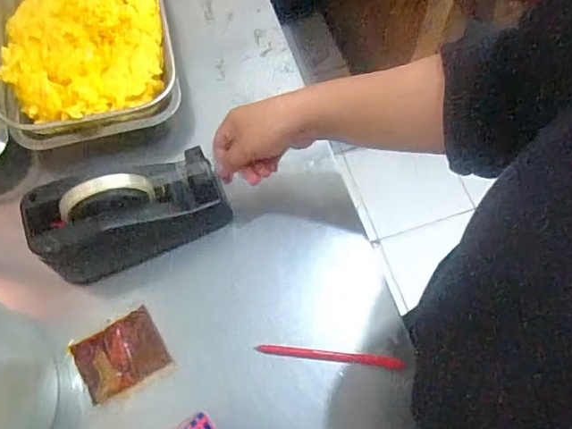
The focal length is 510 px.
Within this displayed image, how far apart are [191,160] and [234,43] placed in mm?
236

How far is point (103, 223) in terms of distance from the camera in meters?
0.504

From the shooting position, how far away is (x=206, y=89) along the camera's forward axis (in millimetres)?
660

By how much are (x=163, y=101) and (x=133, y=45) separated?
86mm

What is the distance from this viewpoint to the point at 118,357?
52.9 cm

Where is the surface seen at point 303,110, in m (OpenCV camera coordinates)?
(0.016, -0.096, 0.469)

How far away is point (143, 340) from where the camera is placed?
54.3 cm

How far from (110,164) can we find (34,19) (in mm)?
204

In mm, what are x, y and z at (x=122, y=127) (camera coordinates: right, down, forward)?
(-193, -103, 604)

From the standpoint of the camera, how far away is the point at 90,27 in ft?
2.039

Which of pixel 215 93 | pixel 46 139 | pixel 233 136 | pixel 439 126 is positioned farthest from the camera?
pixel 215 93

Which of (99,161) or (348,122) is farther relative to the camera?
(99,161)

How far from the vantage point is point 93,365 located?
1.730ft

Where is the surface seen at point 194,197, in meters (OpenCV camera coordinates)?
(-0.095, -0.018, 0.532)

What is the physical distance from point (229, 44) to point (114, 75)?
0.519ft

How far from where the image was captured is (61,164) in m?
0.648

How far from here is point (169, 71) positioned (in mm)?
635

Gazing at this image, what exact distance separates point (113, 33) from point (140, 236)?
0.265m

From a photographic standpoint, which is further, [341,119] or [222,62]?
[222,62]

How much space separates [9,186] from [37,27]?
0.203 metres

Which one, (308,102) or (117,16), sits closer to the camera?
(308,102)

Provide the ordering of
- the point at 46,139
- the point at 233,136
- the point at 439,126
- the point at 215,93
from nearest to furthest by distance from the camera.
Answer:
the point at 439,126, the point at 233,136, the point at 46,139, the point at 215,93

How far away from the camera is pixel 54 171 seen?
65.4cm
